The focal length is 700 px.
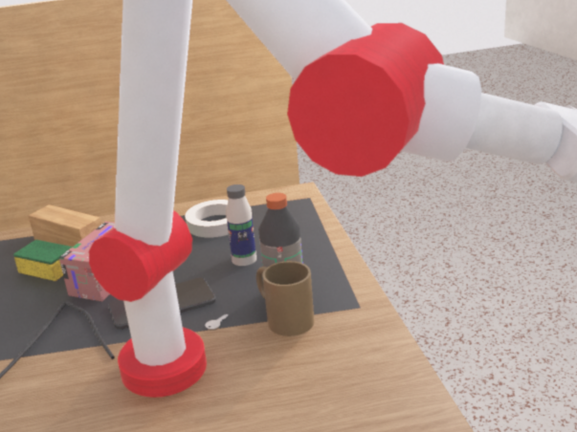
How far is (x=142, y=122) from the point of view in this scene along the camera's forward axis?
2.392 ft

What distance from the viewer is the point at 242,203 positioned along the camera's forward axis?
44.82 inches

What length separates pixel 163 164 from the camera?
765 millimetres

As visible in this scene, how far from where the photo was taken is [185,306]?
106.6 cm

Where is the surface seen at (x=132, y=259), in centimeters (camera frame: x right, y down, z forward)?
(-18.0, 5.0, 80.4)

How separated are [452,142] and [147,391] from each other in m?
0.553

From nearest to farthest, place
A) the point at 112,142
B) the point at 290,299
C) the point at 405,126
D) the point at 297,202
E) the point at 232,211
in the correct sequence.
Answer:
the point at 405,126, the point at 290,299, the point at 232,211, the point at 297,202, the point at 112,142

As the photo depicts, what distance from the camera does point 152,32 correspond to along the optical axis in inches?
26.63

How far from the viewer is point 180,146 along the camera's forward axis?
159.2 centimetres

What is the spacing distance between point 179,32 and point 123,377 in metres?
0.457

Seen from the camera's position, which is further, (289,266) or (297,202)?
(297,202)

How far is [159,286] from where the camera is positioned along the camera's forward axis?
2.796ft

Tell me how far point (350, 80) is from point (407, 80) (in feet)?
0.122

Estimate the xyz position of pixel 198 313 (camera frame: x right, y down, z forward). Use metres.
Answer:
(-0.136, 0.147, 1.062)

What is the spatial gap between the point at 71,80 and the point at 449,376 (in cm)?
150.5

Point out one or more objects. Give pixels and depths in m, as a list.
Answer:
- block (62,225): 1.235 m
- sponge (41,259): 1.172 m

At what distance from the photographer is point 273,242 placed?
102.1cm

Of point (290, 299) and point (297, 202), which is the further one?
point (297, 202)
